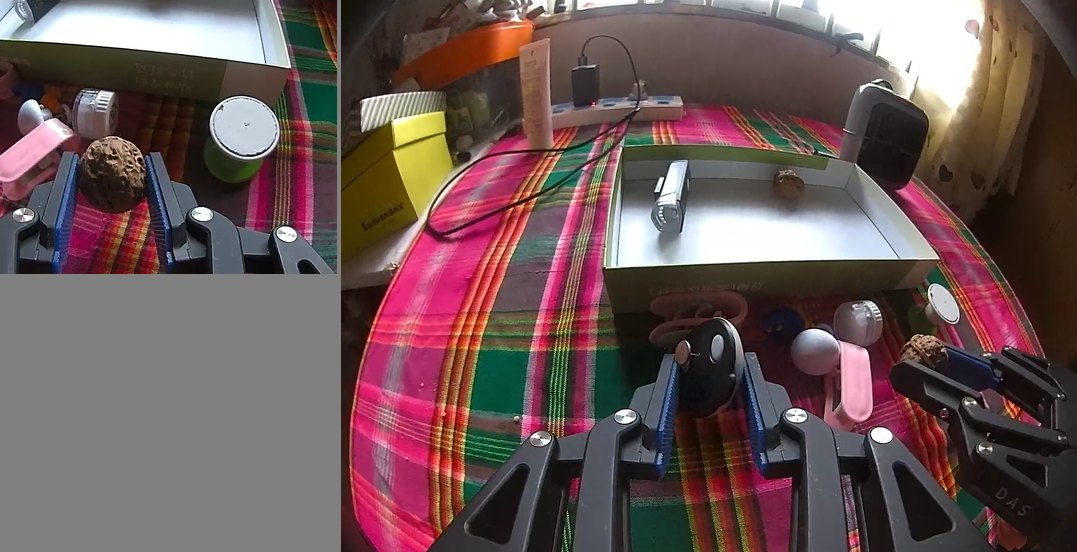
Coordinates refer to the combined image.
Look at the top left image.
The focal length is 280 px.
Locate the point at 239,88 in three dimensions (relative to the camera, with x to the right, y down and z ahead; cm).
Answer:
(4.1, -2.6, 15.8)

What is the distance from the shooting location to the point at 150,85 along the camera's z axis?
16.6cm

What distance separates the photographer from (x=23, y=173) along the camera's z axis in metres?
0.119

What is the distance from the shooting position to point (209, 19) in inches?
8.56

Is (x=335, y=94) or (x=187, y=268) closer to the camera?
(x=187, y=268)

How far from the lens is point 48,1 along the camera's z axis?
0.217 metres

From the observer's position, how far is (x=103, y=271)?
11.9 cm

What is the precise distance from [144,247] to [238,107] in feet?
0.258

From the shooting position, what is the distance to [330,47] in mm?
207

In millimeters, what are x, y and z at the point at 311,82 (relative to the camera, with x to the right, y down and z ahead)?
(105, -34, 185)

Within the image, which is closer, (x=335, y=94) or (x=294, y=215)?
(x=294, y=215)

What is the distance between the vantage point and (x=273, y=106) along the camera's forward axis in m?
0.167

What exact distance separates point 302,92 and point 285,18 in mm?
90

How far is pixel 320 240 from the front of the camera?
0.420 ft

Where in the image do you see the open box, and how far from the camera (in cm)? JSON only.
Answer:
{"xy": [120, 58], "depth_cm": 15.1}

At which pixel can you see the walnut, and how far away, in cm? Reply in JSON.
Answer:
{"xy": [114, 177], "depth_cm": 10.2}

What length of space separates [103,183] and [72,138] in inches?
1.79

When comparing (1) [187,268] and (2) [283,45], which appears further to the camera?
(2) [283,45]

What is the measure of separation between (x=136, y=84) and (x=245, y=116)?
71mm
